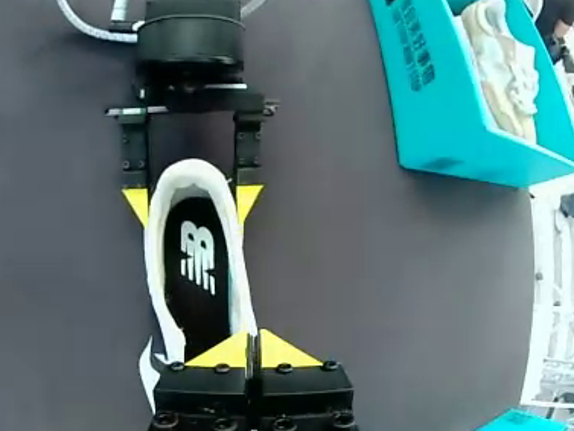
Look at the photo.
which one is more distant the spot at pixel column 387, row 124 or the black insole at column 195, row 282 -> the spot at pixel column 387, row 124
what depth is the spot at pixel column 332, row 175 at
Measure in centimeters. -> 34.7 cm
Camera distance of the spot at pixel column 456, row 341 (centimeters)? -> 37.3 cm
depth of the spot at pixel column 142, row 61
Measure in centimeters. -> 16.8 cm
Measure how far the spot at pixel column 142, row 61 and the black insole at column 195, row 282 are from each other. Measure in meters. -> 0.172 m
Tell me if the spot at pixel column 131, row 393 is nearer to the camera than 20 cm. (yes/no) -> no
